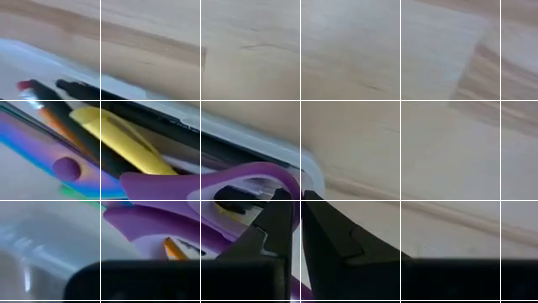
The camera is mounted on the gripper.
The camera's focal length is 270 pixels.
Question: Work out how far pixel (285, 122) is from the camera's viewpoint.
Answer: 0.149 m

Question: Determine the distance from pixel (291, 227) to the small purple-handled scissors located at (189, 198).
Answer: 0.040 m

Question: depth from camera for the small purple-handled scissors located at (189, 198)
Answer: 0.097 m

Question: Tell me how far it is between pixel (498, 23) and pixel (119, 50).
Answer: 0.188 m

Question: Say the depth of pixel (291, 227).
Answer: 0.077 m

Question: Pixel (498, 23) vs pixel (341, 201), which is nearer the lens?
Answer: pixel (498, 23)

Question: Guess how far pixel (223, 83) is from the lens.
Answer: 0.149 m

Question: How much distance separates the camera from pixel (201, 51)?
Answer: 0.146 m

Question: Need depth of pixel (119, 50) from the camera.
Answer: 0.155 m

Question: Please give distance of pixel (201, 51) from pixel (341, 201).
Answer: 0.114 m

